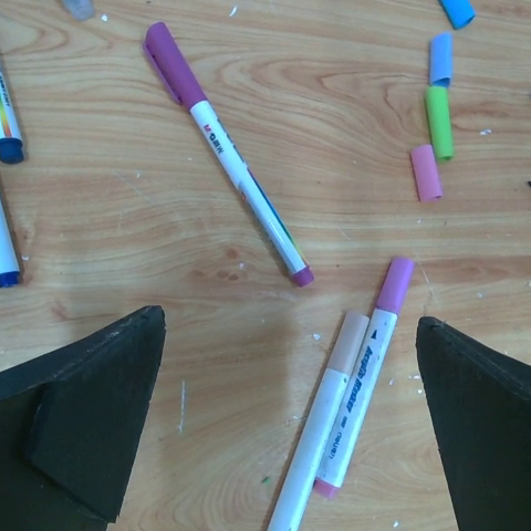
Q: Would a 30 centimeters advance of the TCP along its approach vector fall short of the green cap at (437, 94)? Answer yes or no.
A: no
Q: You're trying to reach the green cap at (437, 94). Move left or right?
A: I'd say right.
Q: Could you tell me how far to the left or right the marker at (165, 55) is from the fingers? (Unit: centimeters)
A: About 6.1 centimeters to the left.
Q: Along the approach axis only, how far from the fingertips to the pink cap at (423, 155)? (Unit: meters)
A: The pink cap at (423, 155) is 0.123 meters ahead.
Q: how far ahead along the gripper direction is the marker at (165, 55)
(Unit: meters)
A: About 0.122 meters.
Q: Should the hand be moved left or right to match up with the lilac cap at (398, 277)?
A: Should be right.
